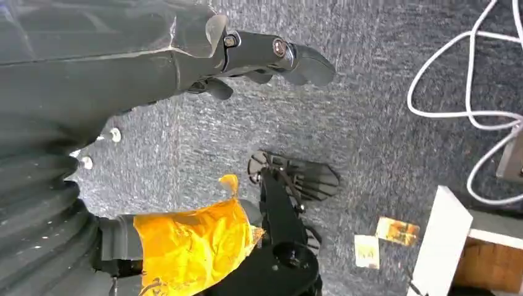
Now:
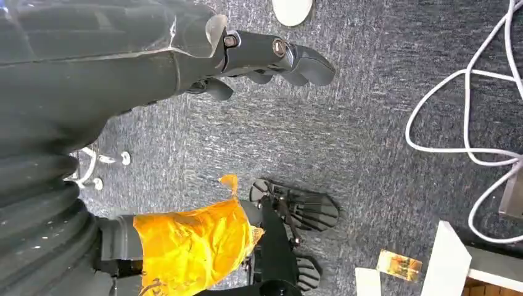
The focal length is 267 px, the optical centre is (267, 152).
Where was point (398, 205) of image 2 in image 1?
[397, 172]
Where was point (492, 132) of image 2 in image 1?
[494, 95]
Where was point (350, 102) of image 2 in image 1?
[351, 68]
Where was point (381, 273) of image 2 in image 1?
[379, 239]
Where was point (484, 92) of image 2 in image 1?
[488, 55]
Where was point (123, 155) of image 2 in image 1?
[112, 131]
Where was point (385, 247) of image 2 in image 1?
[384, 214]
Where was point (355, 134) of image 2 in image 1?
[356, 102]
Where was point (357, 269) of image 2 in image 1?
[356, 237]
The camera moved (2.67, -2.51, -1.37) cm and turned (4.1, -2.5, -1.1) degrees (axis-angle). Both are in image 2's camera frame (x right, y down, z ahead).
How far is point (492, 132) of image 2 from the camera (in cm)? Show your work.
Match in image 1: (494, 95)
Lens distortion: small
Corrected for the turn = (494, 95) rotated by (-4.1, 2.5, 1.1) degrees = (513, 117)
Disparity in x = 513 - 492 = 21 px
Pixels from centre = 513 - 267 = 246 px
Depth = (focal length * move right - pixels from centre * move ahead) / disparity = (267 * 2.67 - 246 * (-1.37)) / 21 = (712.89 - (-337.02)) / 21 = 1049.91 / 21 = 50.0 cm
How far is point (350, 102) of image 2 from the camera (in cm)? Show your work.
Match in image 1: (351, 68)
Lens distortion: small
Corrected for the turn = (351, 68) rotated by (-4.1, 2.5, 1.1) degrees = (364, 89)
Disparity in x = 364 - 350 = 14 px
Pixels from centre = 364 - 267 = 97 px
Depth = (focal length * move right - pixels from centre * move ahead) / disparity = (267 * 2.67 - 97 * (-1.37)) / 14 = (712.89 - (-132.89)) / 14 = 845.78 / 14 = 60.4 cm
